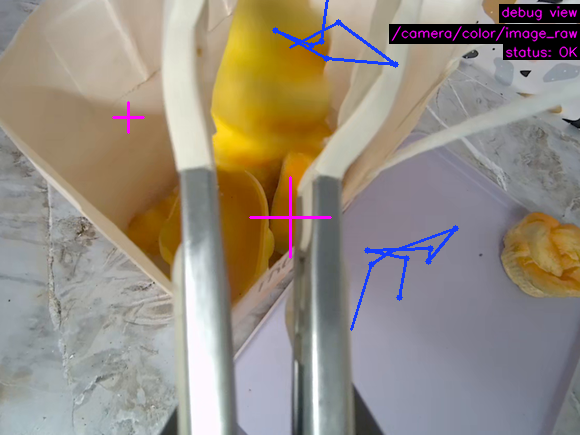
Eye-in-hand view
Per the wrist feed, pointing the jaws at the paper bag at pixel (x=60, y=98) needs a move up.
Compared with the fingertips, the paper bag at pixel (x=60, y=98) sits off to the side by 0.091 m left.
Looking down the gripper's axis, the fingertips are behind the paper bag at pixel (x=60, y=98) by 0.095 m.
